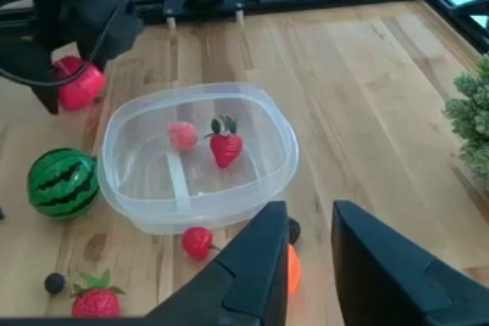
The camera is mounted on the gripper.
The correct sideways move for the gripper to line up with the pink ball at pixel (179, 135) is to the left.
To line up with the gripper, the strawberry at pixel (226, 147) must be moved to the right in this image.
